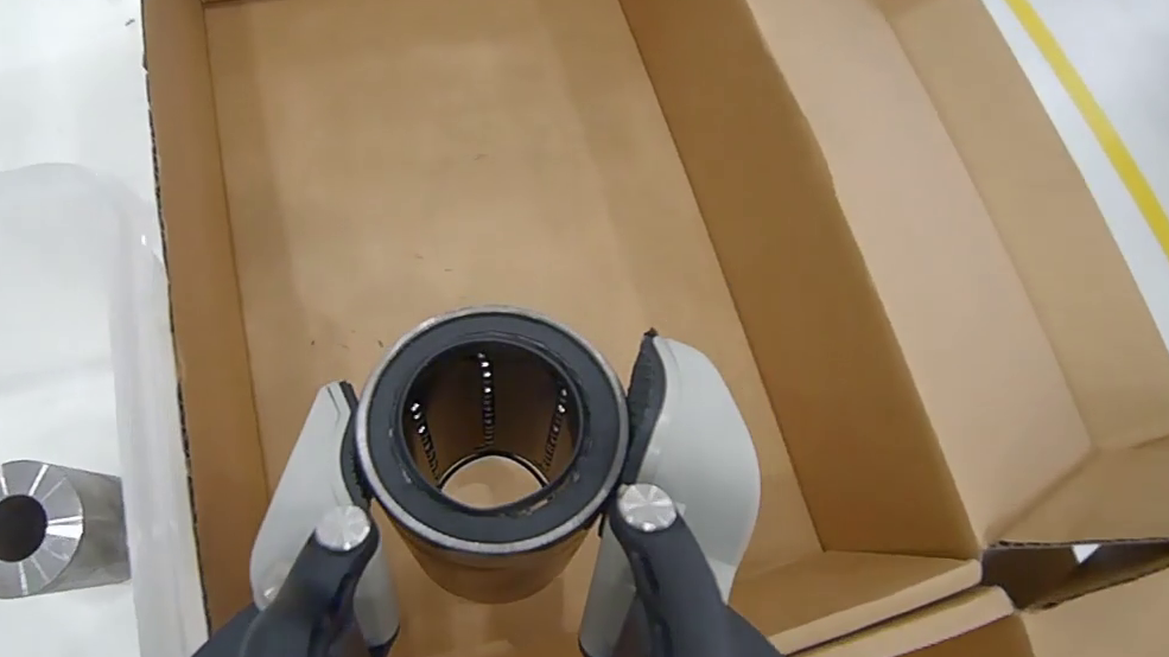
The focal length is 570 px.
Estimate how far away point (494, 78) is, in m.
0.263
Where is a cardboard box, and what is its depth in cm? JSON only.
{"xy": [615, 78], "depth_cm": 27.0}
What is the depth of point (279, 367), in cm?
21.8
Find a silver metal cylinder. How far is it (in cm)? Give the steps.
Location: (30, 525)
Edges: (27, 460), (43, 592)
Apparent size = sqrt((43 - 27)**2 + (592 - 460)**2) = 133 px
Actual size ~ 3.7 cm
Distance from the camera = focal length * actual size / apparent size = 570 * 3.7 / 133 = 15.9 cm
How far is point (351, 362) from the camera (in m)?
0.221
